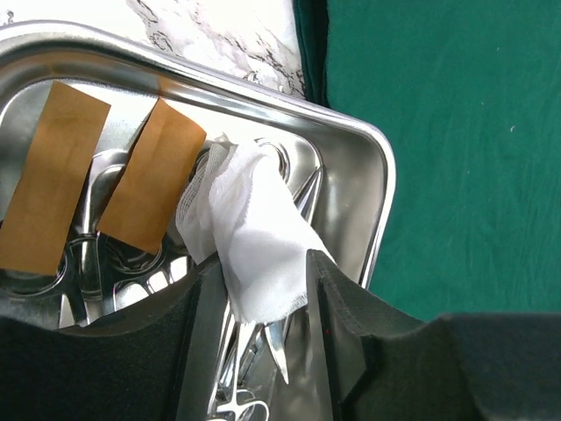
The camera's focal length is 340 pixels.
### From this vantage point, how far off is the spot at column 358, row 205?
about 0.174 m

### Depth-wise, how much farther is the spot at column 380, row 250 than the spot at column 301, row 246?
about 0.093 m

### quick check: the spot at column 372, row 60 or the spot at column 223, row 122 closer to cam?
the spot at column 223, row 122

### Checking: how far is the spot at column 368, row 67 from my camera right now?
about 0.185 m

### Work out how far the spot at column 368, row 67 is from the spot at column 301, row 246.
about 0.109 m

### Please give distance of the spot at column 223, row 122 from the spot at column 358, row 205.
about 0.077 m

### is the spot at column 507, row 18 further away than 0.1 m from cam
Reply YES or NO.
YES

